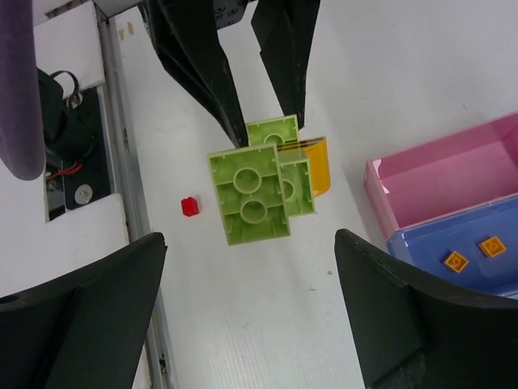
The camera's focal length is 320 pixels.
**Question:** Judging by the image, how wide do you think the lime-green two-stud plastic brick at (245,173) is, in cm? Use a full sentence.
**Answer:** To fit around the lime-green two-stud plastic brick at (245,173), the fingers should spread 3.1 cm.

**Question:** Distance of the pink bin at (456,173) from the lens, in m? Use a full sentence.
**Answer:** Along the camera's viewing axis, the pink bin at (456,173) is 0.354 m out.

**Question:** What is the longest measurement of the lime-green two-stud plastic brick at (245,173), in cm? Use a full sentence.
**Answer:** The longest measurement of the lime-green two-stud plastic brick at (245,173) is around 4.6 cm.

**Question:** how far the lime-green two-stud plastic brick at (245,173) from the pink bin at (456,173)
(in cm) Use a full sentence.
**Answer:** The distance separating the lime-green two-stud plastic brick at (245,173) and the pink bin at (456,173) is roughly 30.3 cm.

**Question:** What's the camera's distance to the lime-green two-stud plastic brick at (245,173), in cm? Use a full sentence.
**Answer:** Seen from the camera, the lime-green two-stud plastic brick at (245,173) lies at a depth of 15.1 cm.

